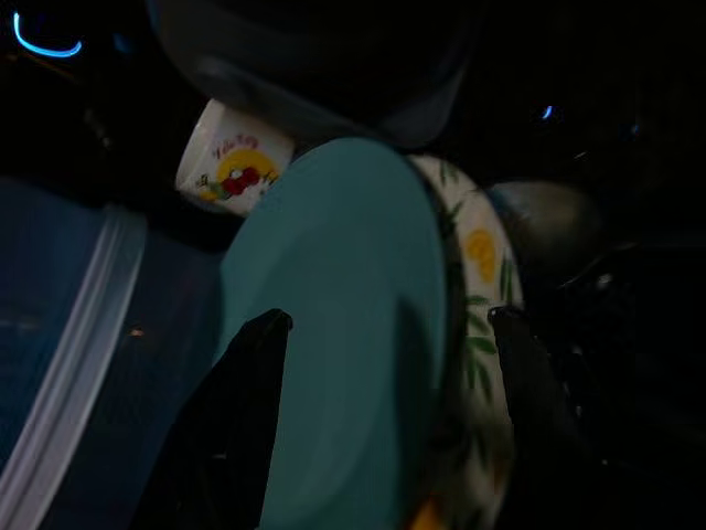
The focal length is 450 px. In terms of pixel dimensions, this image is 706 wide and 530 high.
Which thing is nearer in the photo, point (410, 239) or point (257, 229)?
point (410, 239)

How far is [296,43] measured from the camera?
0.20 m

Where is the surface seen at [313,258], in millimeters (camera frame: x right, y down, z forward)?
(-25, 0, 241)

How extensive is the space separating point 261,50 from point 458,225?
0.430 ft

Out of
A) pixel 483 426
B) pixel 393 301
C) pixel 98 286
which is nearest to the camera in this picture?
pixel 483 426

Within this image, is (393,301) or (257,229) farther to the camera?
(257,229)

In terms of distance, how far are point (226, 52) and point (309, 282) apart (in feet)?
0.39

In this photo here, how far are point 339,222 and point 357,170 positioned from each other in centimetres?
3.0

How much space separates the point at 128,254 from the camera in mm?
299

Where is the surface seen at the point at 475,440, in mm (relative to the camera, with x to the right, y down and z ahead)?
(31, 49, 120)

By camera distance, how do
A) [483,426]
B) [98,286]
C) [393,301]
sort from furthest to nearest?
1. [98,286]
2. [393,301]
3. [483,426]

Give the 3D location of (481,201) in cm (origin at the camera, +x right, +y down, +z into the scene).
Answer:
(3.9, -1.8, 14.4)

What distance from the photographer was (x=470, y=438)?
0.12 m

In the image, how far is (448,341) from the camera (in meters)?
0.13

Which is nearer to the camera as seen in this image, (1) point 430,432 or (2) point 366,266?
(1) point 430,432

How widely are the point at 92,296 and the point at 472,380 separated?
0.25m

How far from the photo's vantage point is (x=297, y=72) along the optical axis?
8.62 inches

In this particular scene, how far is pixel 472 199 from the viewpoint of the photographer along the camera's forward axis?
0.477 feet

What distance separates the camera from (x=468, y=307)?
130mm

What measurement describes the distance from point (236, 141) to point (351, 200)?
12.8 cm

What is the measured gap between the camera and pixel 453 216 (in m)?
0.14

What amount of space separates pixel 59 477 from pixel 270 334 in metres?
0.24

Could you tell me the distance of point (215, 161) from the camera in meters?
0.30
